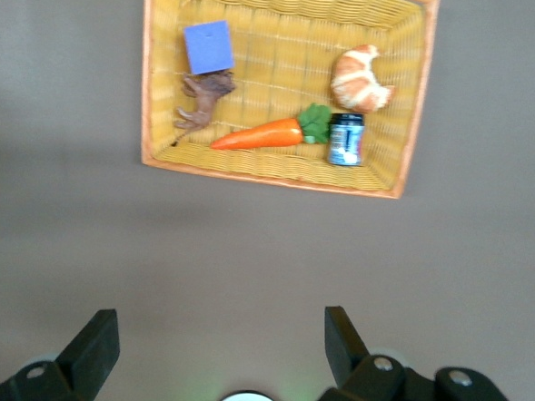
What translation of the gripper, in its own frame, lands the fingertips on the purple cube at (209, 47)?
Left 3.6 centimetres, up 20.9 centimetres, forward 34.2 centimetres
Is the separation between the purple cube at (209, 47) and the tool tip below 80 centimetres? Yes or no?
Yes
